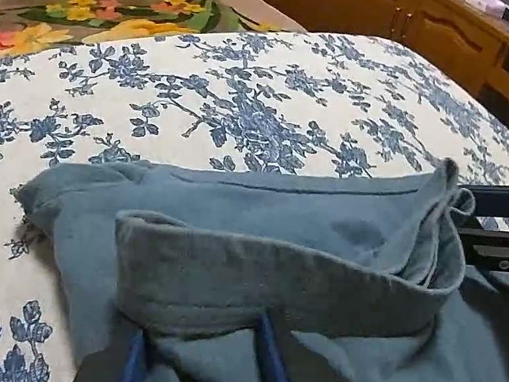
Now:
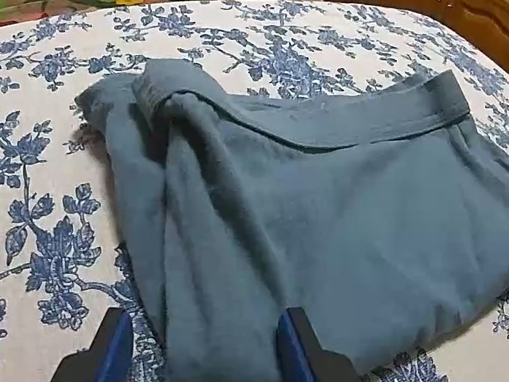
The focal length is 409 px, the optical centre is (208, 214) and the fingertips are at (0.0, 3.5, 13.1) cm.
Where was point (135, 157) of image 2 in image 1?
[87, 271]
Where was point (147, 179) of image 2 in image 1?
[103, 300]
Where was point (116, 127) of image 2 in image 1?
[64, 238]
